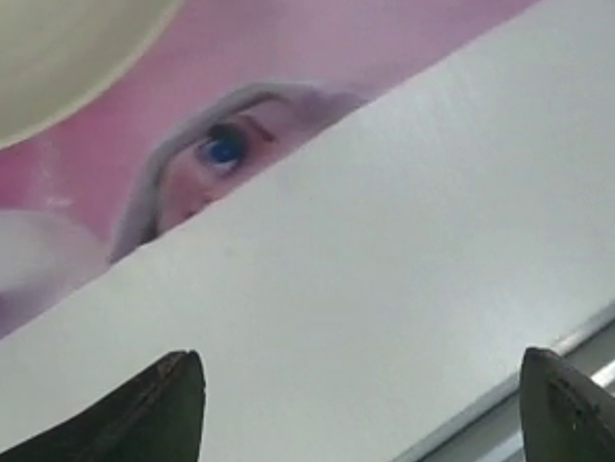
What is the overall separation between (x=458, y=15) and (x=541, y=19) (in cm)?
3.8

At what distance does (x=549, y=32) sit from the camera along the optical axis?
308 millimetres

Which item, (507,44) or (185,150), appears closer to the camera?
(185,150)

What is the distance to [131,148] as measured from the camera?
0.878ft

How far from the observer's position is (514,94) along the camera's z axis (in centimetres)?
31.2

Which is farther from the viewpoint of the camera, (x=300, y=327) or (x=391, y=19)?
(x=300, y=327)

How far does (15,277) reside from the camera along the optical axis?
0.269 metres

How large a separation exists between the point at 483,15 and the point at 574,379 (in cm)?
19.8

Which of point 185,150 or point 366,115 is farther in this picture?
point 366,115

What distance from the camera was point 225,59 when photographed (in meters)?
0.269

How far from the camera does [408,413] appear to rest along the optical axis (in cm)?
34.8

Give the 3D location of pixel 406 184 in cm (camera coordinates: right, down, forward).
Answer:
(3.8, -1.8, 31.0)

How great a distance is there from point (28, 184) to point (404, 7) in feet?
0.453

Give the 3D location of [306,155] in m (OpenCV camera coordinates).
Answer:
(0.000, -0.027, 0.292)

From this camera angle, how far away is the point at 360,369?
1.087ft

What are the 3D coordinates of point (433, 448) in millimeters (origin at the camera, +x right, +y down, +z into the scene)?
(57, 98, 359)

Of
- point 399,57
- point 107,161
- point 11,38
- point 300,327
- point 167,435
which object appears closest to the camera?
point 167,435

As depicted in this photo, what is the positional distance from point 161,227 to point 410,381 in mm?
131

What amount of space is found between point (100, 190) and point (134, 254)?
27mm

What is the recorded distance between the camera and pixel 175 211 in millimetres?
278

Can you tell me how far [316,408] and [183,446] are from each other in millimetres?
200

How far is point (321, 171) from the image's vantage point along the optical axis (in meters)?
0.296

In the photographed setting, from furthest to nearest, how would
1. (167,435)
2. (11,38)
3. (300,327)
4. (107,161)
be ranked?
1. (300,327)
2. (107,161)
3. (11,38)
4. (167,435)
